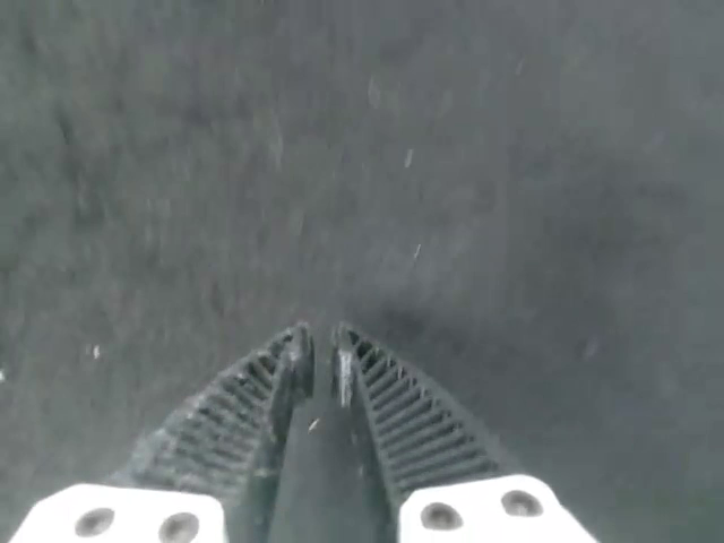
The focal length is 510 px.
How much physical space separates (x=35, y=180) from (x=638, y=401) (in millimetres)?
203

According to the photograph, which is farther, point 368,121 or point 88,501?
point 368,121

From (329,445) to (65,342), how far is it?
0.269 feet

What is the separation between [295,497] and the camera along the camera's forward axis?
145mm

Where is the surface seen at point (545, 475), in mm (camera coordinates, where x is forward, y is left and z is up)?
(162, -60, -66)

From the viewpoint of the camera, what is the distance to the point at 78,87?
0.530 feet

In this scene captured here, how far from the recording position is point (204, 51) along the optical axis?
0.554ft

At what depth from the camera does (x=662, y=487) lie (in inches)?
6.54

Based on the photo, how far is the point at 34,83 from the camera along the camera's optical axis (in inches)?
6.29

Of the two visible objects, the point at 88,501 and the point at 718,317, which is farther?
the point at 718,317

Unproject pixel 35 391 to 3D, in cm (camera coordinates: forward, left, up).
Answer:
(14.6, 9.1, -3.6)

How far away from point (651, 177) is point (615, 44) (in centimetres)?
5.1

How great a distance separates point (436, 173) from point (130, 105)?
10.1 centimetres

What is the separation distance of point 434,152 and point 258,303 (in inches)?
3.06

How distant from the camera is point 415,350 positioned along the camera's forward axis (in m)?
0.162

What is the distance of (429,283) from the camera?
16.6cm

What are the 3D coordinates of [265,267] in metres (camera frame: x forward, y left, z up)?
(0.160, 0.028, 0.000)

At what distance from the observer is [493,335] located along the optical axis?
0.166 meters

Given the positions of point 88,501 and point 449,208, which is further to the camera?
point 449,208

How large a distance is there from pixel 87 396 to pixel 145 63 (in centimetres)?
10.4

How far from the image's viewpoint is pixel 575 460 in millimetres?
164
